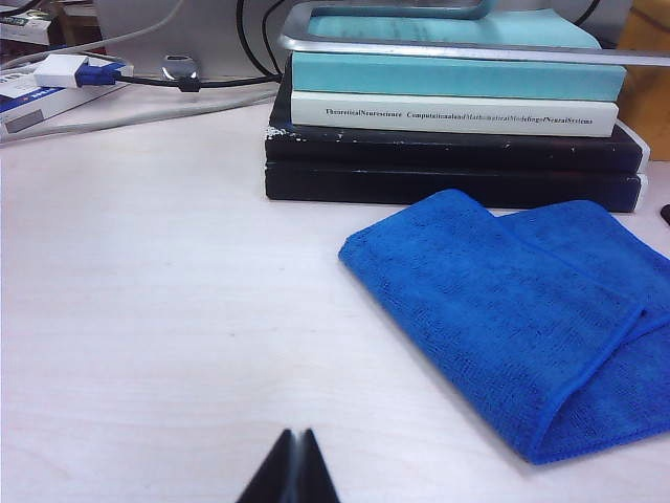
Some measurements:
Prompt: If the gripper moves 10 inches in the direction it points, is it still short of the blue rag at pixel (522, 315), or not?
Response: no

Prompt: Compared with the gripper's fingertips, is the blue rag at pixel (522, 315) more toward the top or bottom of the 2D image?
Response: top

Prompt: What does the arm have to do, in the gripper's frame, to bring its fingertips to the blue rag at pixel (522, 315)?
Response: right by 4.3 inches; down by 3.6 inches; forward by 6.0 inches

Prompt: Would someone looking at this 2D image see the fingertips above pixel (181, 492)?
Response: yes

